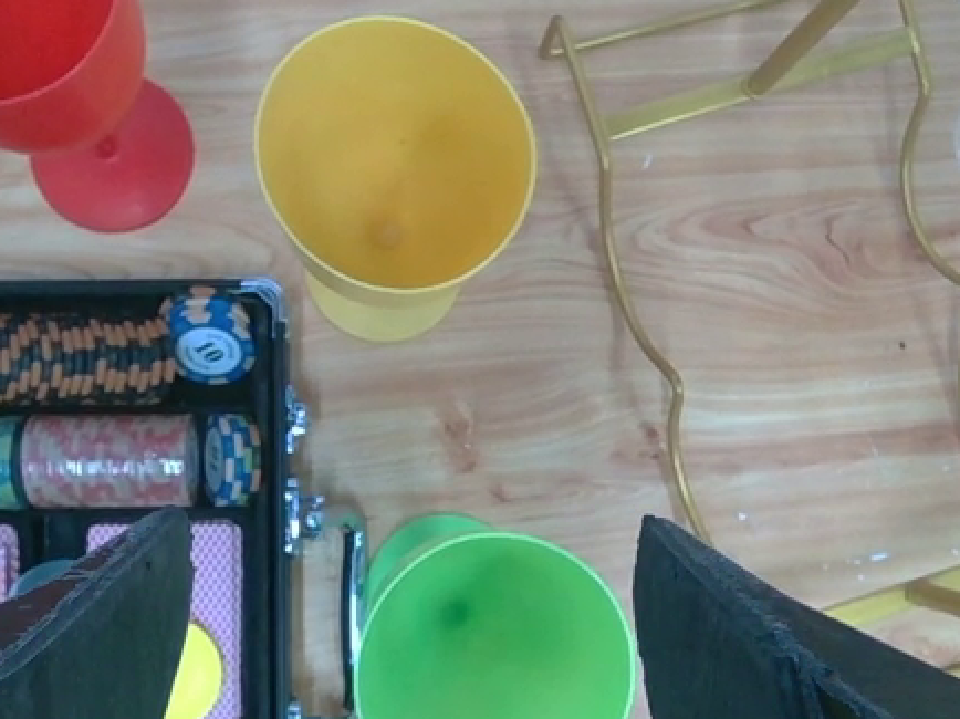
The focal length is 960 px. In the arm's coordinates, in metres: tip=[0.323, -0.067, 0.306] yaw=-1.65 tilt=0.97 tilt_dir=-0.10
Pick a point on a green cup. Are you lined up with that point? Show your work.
Green cup: at (494, 658)
Spot straight below the gripper: (385, 510)
Error right in the picture ≈ 0.039 m
Error up in the picture ≈ -0.052 m
Picture right, in the arm's axes = (cos(yaw), sin(yaw)) = (cos(-1.65), sin(-1.65)) = (-0.079, -0.997)
Picture up, in the arm's axes = (-sin(yaw), cos(yaw)) = (0.997, -0.079)
Move = error right · picture right + error up · picture up = 0.039 · (-0.079, -0.997) + (-0.052) · (0.997, -0.079) = (-0.055, -0.035) m
Goal = tip + move = (0.323, -0.067) + (-0.055, -0.035) = (0.268, -0.102) m
Distance to move = √((-0.055)² + (-0.035)²) = 0.065 m
Lined up (within 0.02 m)? 0.065 ≥ 0.02, so no
